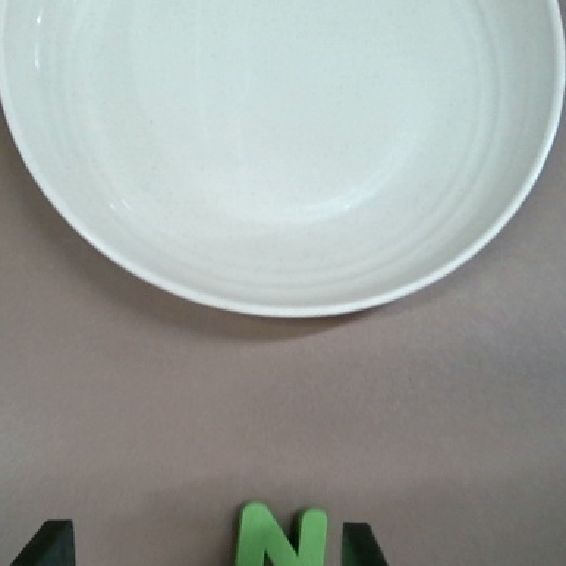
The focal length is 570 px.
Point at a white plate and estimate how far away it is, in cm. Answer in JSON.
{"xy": [135, 270], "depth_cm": 18.1}
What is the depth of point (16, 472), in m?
0.197
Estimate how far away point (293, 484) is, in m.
0.200
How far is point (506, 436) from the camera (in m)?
0.206
